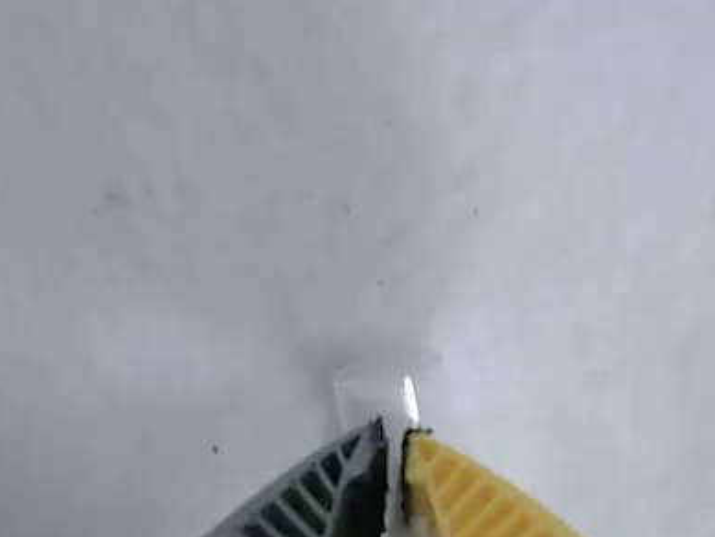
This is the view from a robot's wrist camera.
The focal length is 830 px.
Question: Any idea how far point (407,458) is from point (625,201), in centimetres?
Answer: Best guess: 5.2 cm.

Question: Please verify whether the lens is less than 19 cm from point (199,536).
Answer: Yes.

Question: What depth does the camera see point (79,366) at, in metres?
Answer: I'd estimate 0.138 m.

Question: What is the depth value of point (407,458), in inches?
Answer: I'd say 5.0 in.

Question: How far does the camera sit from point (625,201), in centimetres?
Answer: Estimated at 12.6 cm.

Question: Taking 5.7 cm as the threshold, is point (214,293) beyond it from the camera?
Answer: Yes.

